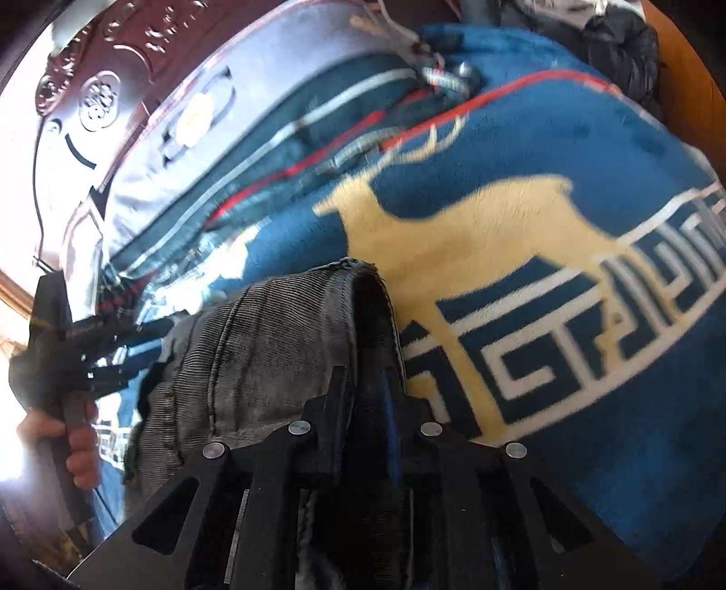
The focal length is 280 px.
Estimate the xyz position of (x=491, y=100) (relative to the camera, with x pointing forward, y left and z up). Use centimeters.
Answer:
(17.3, -11.3, 17.3)

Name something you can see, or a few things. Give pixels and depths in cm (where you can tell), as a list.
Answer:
- blue blanket [567,136]: 12.5 cm
- dark carved headboard [91,91]

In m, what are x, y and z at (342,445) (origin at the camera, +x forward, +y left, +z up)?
(0.073, 0.005, -0.041)

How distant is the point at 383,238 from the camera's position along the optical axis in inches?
6.70

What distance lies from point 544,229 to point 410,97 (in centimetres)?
18.5

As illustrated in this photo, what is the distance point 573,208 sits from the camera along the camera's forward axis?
11.3 centimetres

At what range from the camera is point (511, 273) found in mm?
122

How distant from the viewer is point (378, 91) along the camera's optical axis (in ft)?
0.686

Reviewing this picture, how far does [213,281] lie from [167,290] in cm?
12.6

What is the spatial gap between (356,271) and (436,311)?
0.044 meters

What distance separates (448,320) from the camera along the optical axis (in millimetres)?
131

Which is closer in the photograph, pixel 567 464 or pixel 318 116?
pixel 567 464

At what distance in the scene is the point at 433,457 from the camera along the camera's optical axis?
67 mm

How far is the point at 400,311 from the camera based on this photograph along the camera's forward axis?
0.479 feet

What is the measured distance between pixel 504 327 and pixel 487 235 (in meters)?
0.052

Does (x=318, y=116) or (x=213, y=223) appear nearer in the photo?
(x=318, y=116)

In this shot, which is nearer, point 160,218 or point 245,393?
point 245,393

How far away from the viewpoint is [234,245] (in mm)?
272
